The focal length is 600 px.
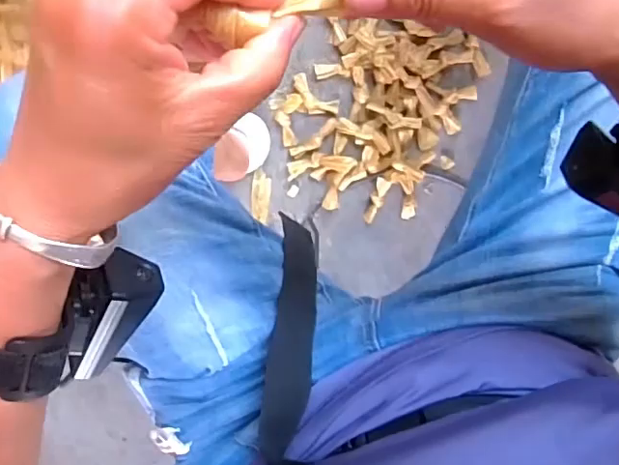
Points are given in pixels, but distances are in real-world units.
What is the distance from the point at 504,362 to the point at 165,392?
24.1 cm

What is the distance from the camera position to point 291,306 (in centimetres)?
42.9

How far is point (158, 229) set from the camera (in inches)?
14.17

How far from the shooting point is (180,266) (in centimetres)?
37.4

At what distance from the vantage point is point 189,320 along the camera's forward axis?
15.03 inches

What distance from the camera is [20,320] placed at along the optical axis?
0.659 feet

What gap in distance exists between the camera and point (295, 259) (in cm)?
46.2

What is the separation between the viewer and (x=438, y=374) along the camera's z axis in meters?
0.372

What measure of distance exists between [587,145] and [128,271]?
0.745 feet

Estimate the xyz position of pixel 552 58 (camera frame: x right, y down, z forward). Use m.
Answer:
(0.089, -0.059, 0.193)

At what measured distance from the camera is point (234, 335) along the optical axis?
0.400 meters

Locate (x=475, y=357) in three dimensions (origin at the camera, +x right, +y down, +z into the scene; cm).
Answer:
(11.1, 8.2, 37.6)

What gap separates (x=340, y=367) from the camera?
396 millimetres

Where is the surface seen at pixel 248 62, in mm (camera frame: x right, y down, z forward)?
(-19, -57, 192)
